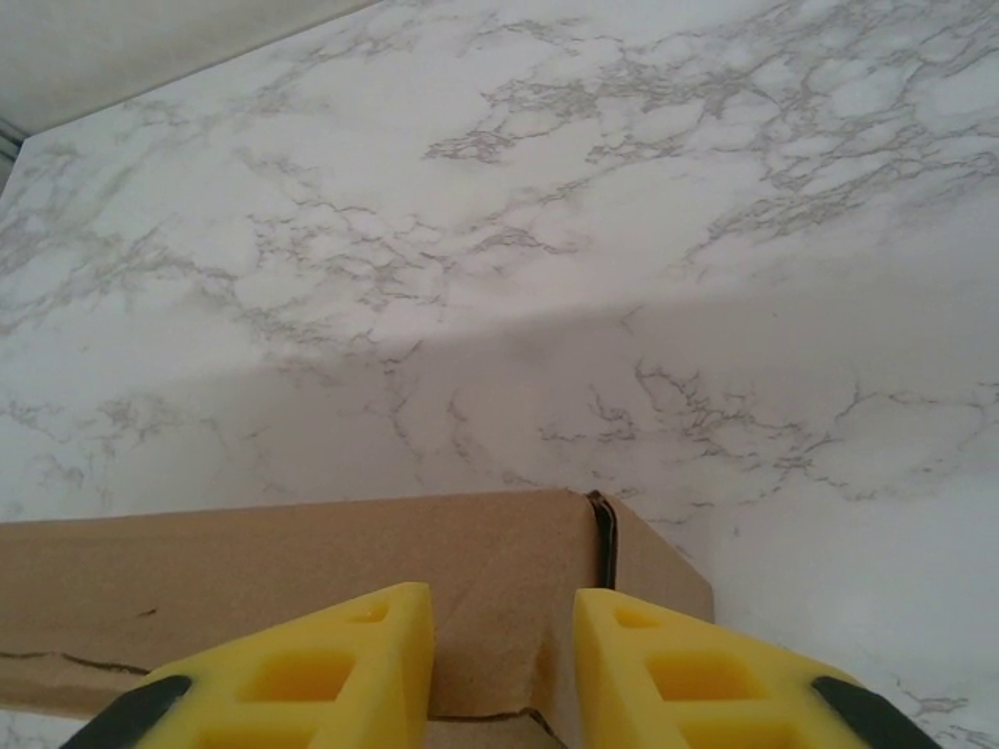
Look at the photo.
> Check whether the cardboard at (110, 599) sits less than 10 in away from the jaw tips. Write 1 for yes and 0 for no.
1
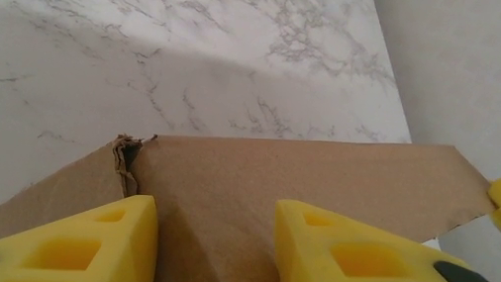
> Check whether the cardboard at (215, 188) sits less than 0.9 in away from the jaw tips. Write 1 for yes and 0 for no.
1
